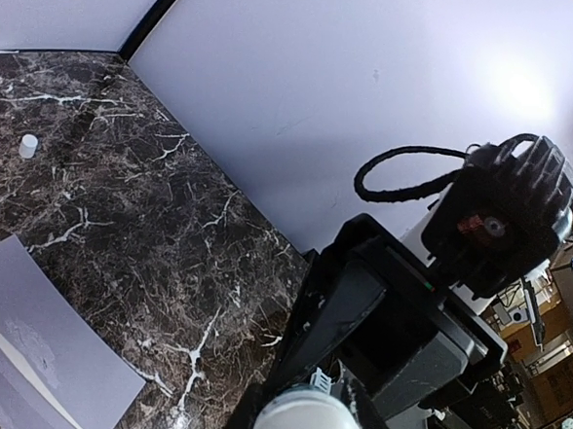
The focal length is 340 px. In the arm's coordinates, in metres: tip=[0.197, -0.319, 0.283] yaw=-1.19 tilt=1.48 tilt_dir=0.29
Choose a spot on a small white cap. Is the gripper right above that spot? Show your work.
Small white cap: at (28, 144)
Going straight down, the gripper lands: below the picture
Offset right in the picture ≈ -0.248 m
Offset up in the picture ≈ 0.278 m
Picture right, in the arm's axes = (cos(yaw), sin(yaw)) = (cos(-1.19), sin(-1.19)) = (0.372, -0.928)
Picture up, in the arm's axes = (-sin(yaw), cos(yaw)) = (0.928, 0.372)
Move = offset right * picture right + offset up * picture up = -0.248 * (0.372, -0.928) + 0.278 * (0.928, 0.372) = (0.166, 0.334) m
New position = tip + move = (0.197, -0.319) + (0.166, 0.334) = (0.363, 0.015) m
Distance to move = sqrt(0.166^2 + 0.334^2) = 0.373 m
Lined up (within 0.02 m)? 0.373 >= 0.02, so no
